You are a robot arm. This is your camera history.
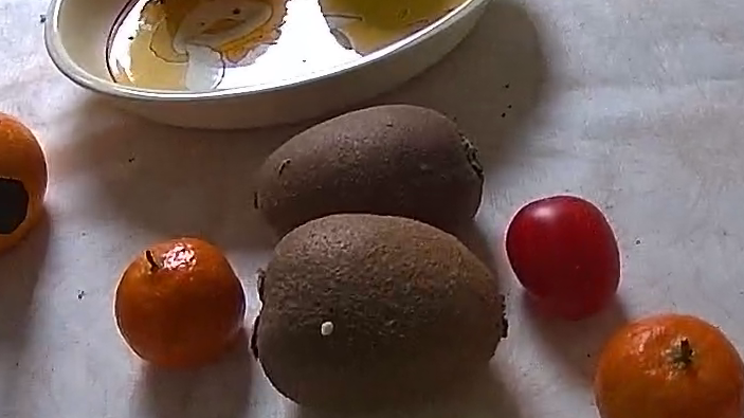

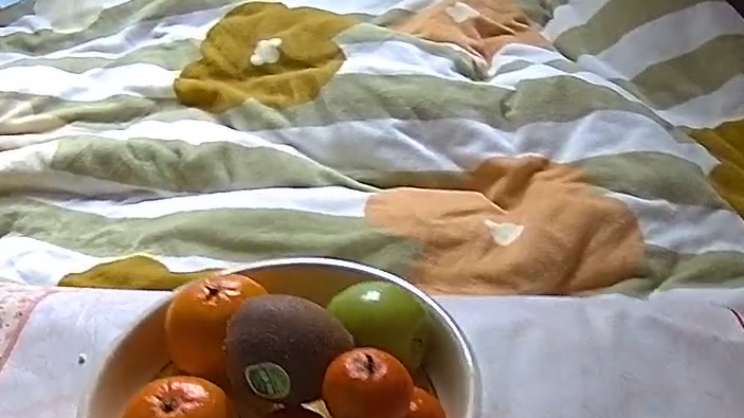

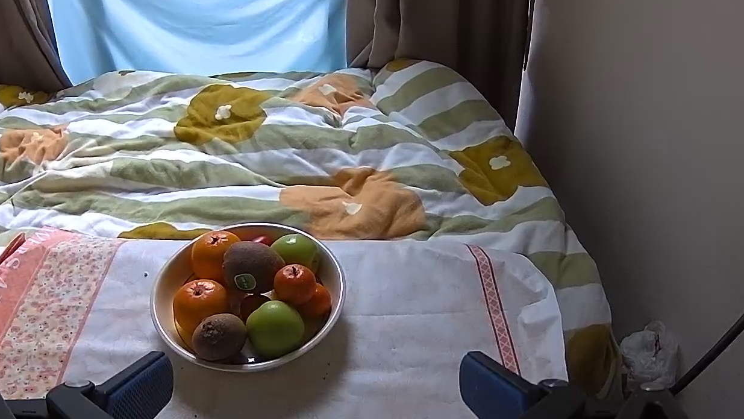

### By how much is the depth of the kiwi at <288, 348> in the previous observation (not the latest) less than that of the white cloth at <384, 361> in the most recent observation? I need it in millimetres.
68mm.

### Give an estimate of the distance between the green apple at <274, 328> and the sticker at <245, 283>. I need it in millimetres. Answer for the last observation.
62mm.

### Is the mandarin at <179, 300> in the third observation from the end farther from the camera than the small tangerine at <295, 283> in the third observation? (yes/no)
No.

